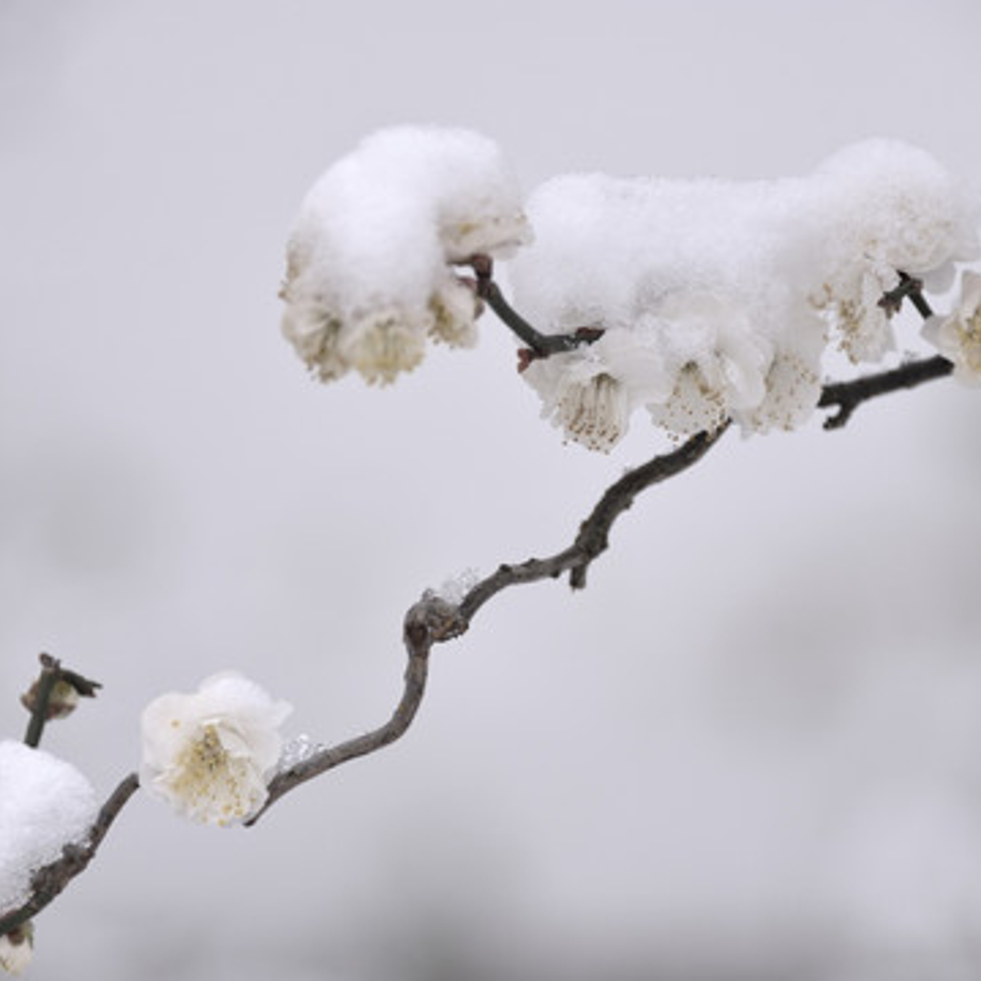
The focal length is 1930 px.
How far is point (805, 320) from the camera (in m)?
0.354
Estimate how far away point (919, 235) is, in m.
0.340
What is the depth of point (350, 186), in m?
0.313
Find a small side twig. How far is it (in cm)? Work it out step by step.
Location: (459, 619)
Edge pixels: (246, 821), (720, 429)
Size in the image = √((720 − 246)² + (821 − 429)²) = 615 px
Actual size ≈ 11.3 cm
Depth = focal length × actual size / size in the image = 1930 × 11.3 / 615 = 35.5 cm
